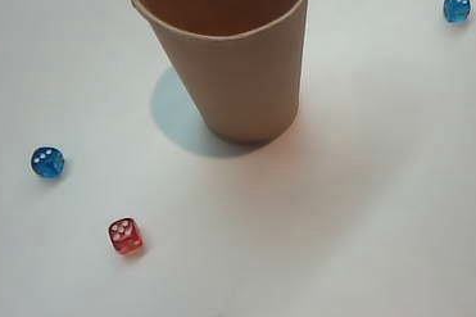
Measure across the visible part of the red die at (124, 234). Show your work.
Real span ≈ 1.5 cm
Opposite edges: (119, 219), (130, 251)
Span in pixels = √((130 - 119)² + (251 - 219)²) = 34 px
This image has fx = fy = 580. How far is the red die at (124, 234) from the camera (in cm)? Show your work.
Depth = focal length × real span / span in pixels = 580 × 1.5 / 34 = 25.6 cm
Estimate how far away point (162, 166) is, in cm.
29.6
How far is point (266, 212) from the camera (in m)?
0.277
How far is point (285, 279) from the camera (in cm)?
25.8
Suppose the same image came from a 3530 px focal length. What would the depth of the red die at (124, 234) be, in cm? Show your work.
Depth = focal length × real span / span in pixels = 3530 × 1.5 / 34 = 155.7 cm
